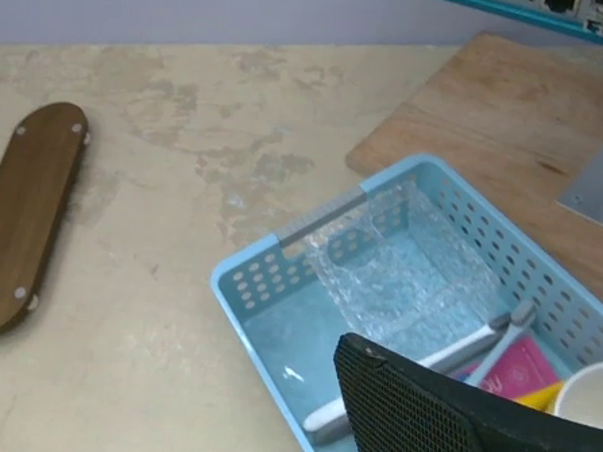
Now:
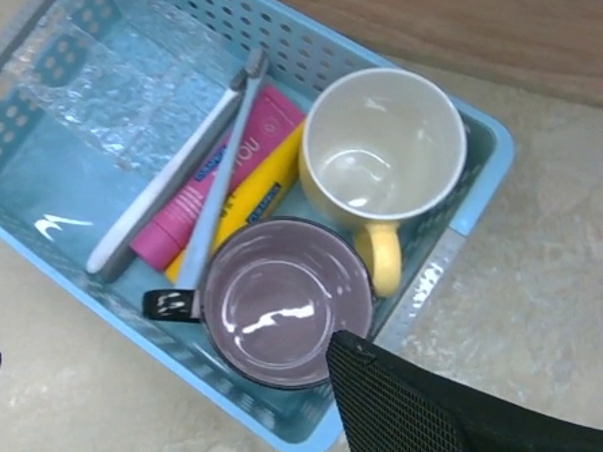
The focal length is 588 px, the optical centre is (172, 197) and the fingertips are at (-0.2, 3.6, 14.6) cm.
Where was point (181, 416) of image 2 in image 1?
out of view
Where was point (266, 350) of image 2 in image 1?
out of view
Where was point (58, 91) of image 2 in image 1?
[341, 270]
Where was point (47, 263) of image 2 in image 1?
[284, 406]
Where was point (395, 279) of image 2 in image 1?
out of view
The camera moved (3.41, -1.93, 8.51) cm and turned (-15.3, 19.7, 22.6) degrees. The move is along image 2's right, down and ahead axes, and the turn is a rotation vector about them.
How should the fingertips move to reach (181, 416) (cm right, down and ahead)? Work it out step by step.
In image 1: out of view, so can't triangulate
Estimated depth ≈ 37.8 cm
Right of the camera = (x - centre x) × depth / focal length = (181 - 172) × 37.8 / 588 = 0.6 cm
Down from the camera = (y - centre y) × depth / focal length = (416 - 197) × 37.8 / 588 = 14.1 cm
From the fingertips = (right, down, depth) - fingertips = (0.6, 14.1, 37.8) - (-0.2, 3.6, 14.6) = (0.8, 10.5, 23.2) cm
If I closed now, would that point be between the fingertips? no
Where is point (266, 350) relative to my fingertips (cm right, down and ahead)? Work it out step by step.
In image 1: out of view, so can't triangulate
Estimated depth ≈ 29.9 cm
Right of the camera = (x - centre x) × depth / focal length = (266 - 172) × 29.9 / 588 = 4.8 cm
Down from the camera = (y - centre y) × depth / focal length = (350 - 197) × 29.9 / 588 = 7.8 cm
From the fingertips = (right, down, depth) - fingertips = (4.8, 7.8, 29.9) - (-0.2, 3.6, 14.6) = (5.0, 4.2, 15.3) cm
If I closed now, would that point be between the fingertips? no
